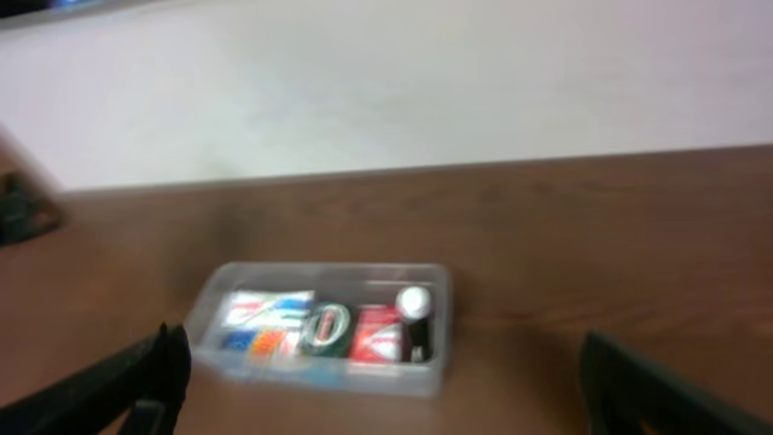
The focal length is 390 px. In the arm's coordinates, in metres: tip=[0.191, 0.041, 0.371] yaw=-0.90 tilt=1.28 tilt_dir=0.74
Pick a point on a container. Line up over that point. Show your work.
Container: pixel (355, 284)
Spot straight below the gripper: below the image
Offset right in the image ≈ -0.113 m
Offset up in the image ≈ 0.276 m
Image right, in the arm's axes = (cos(yaw), sin(yaw)) = (cos(-0.90), sin(-0.90)) = (0.622, -0.783)
Image up, in the arm's axes = (-sin(yaw), cos(yaw)) = (0.783, 0.622)
Move = offset right × image right + offset up × image up = -0.113 × (0.622, -0.783) + 0.276 × (0.783, 0.622) = (0.146, 0.260) m
Target = tip + move = (0.191, 0.041) + (0.146, 0.260) = (0.337, 0.301) m
Length of the move = √(0.146² + 0.260²) = 0.298 m
Already lined up (within 0.02 m)? 0.298 ≥ 0.02, so no
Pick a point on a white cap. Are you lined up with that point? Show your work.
White cap: pixel (414, 302)
Spot straight below the gripper: below the image
Offset right in the image ≈ -0.029 m
Offset up in the image ≈ 0.204 m
Image right, in the arm's axes = (cos(yaw), sin(yaw)) = (cos(-0.90), sin(-0.90)) = (0.622, -0.783)
Image up, in the arm's axes = (-sin(yaw), cos(yaw)) = (0.783, 0.622)
Move = offset right × image right + offset up × image up = -0.029 × (0.622, -0.783) + 0.204 × (0.783, 0.622) = (0.142, 0.150) m
Target = tip + move = (0.191, 0.041) + (0.142, 0.150) = (0.333, 0.191) m
Length of the move = √(0.142² + 0.150²) = 0.207 m
Lined up (within 0.02 m)? 0.207 ≥ 0.02, so no
